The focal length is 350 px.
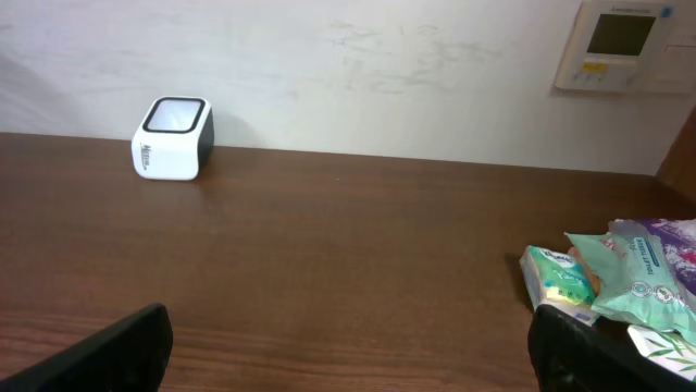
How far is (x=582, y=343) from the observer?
2.89 inches

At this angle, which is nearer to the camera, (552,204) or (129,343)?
(129,343)

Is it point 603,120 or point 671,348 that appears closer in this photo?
point 671,348

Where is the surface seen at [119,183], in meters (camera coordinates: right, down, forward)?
(-0.321, -0.016, 0.498)

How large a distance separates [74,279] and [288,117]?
388mm

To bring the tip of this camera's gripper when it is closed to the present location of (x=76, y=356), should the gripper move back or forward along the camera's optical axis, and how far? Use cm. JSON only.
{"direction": "back", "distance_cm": 2.9}

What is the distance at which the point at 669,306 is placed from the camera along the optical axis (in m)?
0.272

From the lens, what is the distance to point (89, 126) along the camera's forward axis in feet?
2.060

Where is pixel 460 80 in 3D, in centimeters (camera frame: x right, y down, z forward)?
(18.8, -18.6, 57.2)

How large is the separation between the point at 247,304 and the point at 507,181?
464 millimetres

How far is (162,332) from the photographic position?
0.092 m

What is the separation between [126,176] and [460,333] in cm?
49.5

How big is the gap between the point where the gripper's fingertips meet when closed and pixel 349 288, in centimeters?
26.3

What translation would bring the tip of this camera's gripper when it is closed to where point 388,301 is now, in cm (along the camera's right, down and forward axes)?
(4.2, 6.7, 24.4)

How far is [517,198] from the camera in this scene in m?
0.536

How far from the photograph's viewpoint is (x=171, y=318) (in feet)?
0.998

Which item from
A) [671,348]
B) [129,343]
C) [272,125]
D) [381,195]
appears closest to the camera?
[129,343]

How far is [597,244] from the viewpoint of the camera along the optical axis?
34.5cm

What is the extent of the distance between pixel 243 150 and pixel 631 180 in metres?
0.695

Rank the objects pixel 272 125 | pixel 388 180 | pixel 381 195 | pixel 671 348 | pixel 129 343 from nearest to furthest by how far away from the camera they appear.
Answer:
pixel 129 343
pixel 671 348
pixel 381 195
pixel 388 180
pixel 272 125

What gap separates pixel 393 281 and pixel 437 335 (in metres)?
0.073

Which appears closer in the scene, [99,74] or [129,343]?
[129,343]

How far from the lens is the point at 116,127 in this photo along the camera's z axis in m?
0.627

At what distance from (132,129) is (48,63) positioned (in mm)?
155

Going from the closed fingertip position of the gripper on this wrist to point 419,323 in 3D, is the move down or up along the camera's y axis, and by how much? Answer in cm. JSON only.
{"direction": "down", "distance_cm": 8.1}

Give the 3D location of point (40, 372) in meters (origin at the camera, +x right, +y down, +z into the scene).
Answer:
(-0.053, 0.031, 0.061)

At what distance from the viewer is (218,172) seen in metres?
0.547
